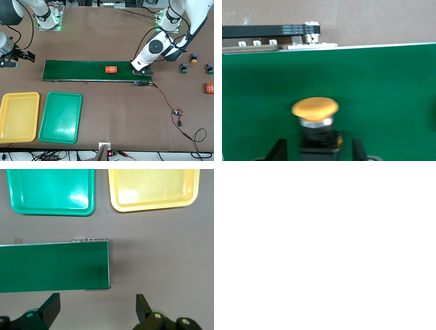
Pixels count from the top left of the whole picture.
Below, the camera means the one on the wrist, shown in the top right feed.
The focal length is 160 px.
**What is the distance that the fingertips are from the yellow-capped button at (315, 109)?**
That's about 0.043 m.

